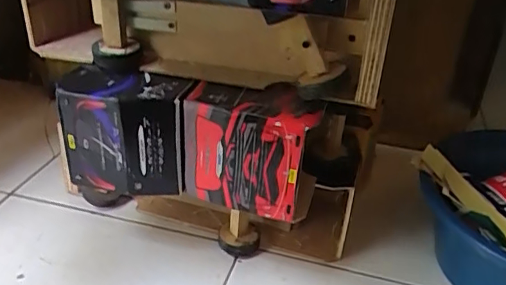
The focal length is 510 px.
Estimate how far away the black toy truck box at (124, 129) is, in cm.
62.8
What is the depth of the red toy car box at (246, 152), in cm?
60.9
